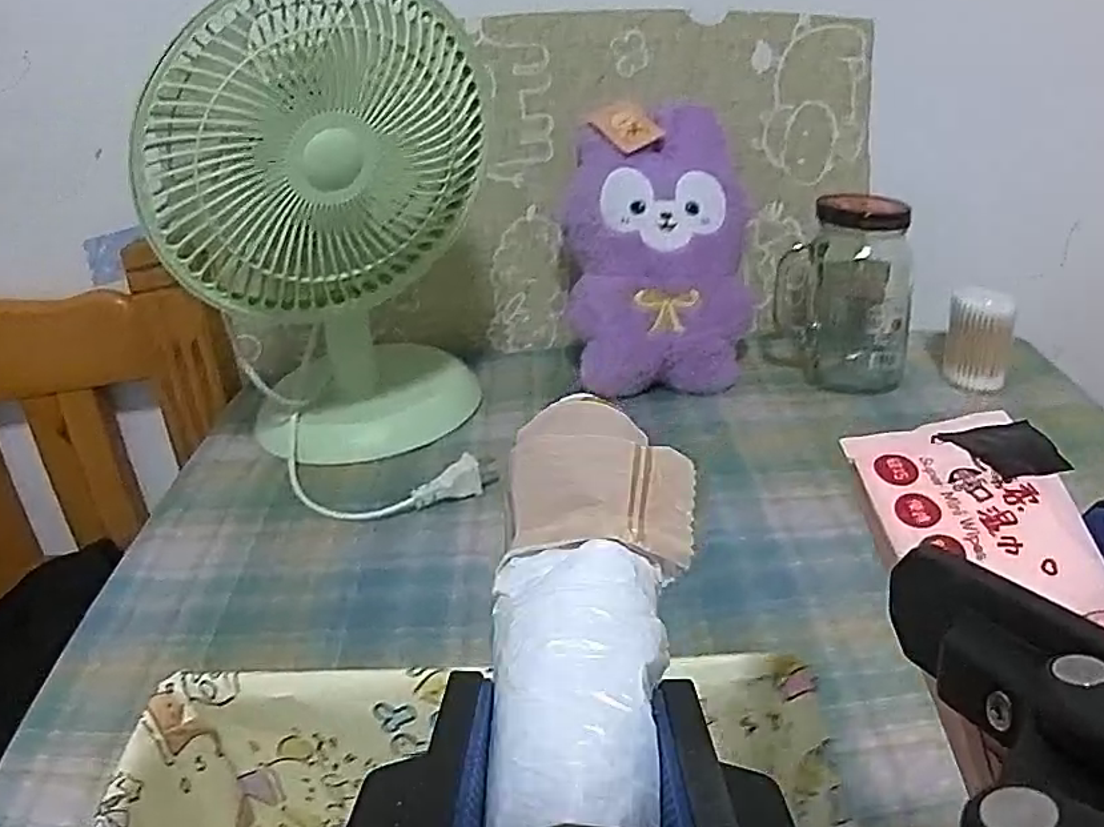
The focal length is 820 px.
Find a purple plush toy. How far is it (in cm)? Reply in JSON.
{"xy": [659, 308], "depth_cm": 56.4}
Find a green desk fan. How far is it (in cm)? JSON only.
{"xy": [312, 128], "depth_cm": 39.9}
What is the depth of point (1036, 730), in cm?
7.3
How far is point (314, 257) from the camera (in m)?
0.438
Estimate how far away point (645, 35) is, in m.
0.562
